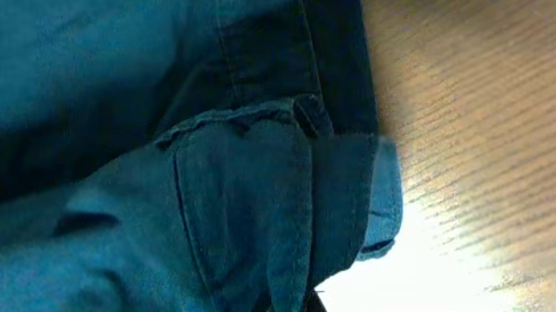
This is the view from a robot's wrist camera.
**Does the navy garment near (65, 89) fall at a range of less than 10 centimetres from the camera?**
No.

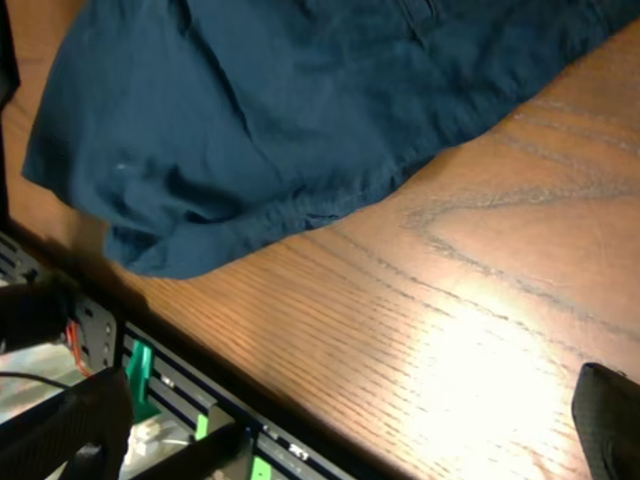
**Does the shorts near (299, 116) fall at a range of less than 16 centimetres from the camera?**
No.

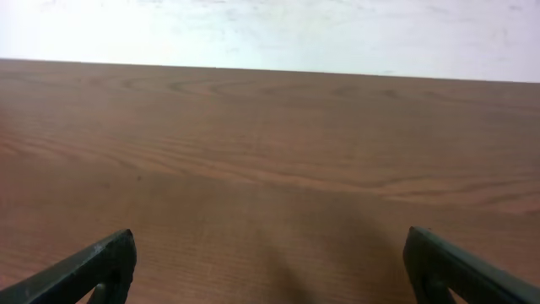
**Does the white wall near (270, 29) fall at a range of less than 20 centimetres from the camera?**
No.

